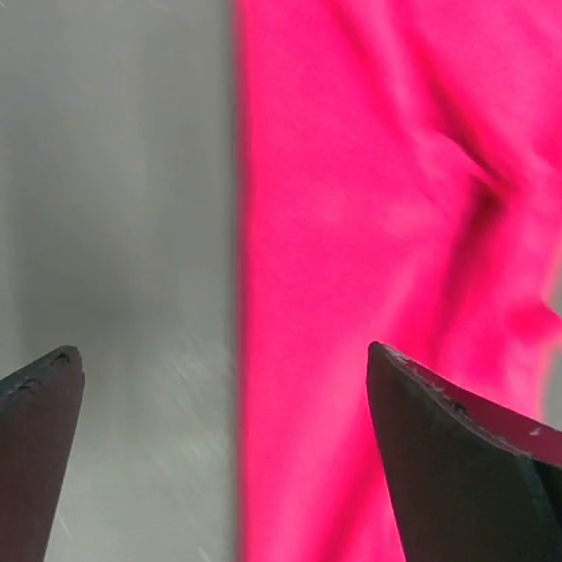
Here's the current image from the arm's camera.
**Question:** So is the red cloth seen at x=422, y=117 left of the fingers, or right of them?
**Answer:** Right.

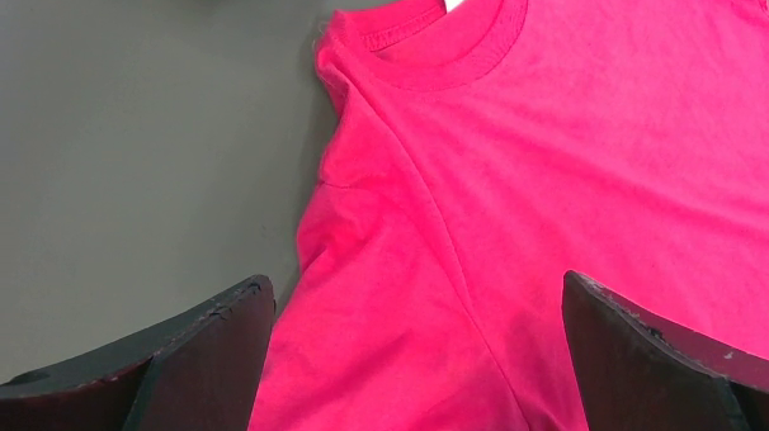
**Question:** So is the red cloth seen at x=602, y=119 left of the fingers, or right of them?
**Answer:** Right.

